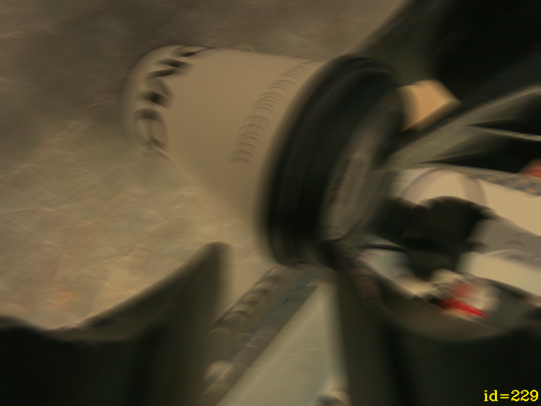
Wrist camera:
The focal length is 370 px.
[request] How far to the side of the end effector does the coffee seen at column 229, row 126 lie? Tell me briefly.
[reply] Best guess: 1.7 centimetres to the left.
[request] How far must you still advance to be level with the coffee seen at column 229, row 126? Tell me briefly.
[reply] 2.9 centimetres from the fingertips.
